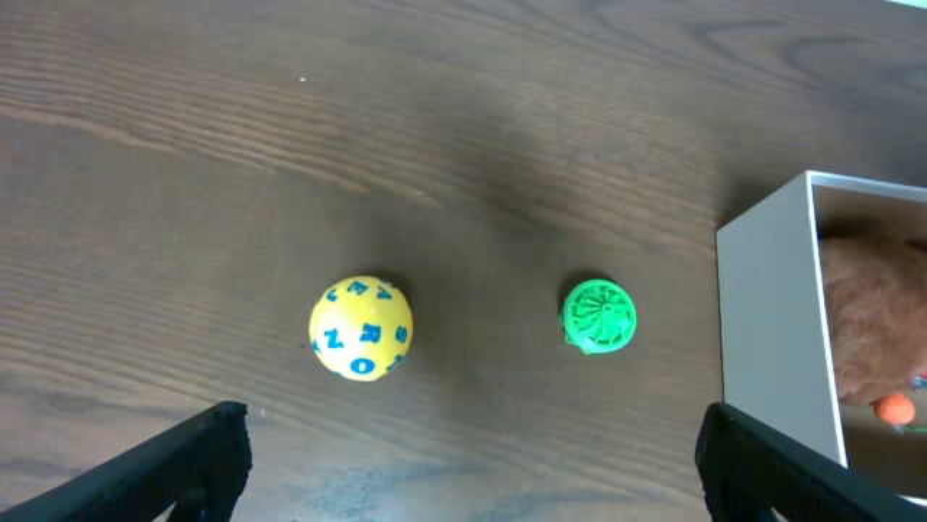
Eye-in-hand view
Imagine a barrier running down the right edge of the frame. Which would be nearer to it sideways, the green disc or the brown plush toy?
A) the green disc
B) the brown plush toy
Answer: B
If a finger tracing straight across the picture must touch the brown plush toy before the green disc, does it start from the left or right?
A) left
B) right
Answer: B
